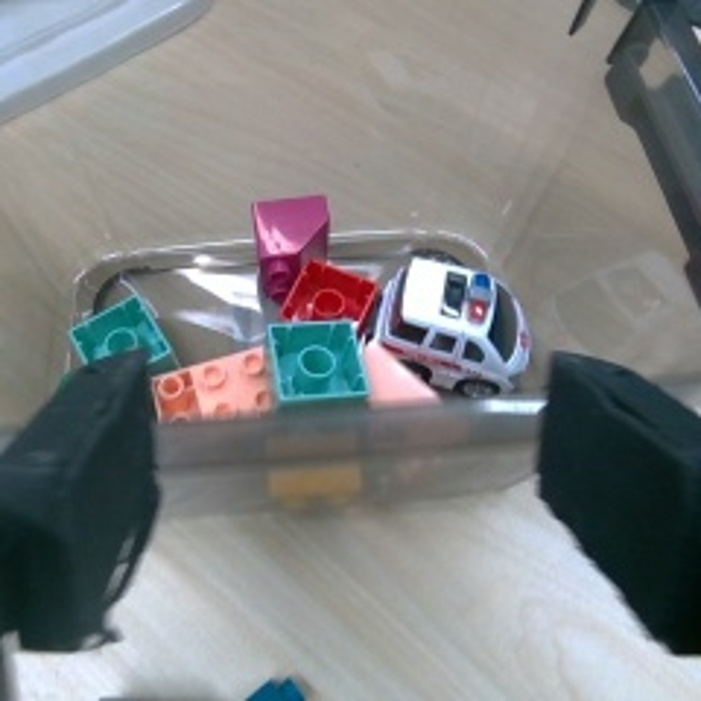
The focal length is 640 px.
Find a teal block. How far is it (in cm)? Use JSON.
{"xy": [316, 366], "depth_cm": 24.1}
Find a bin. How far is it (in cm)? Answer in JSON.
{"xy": [518, 138], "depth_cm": 25.1}
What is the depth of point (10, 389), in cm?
25.0
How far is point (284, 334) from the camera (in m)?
0.242
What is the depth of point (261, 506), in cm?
24.7
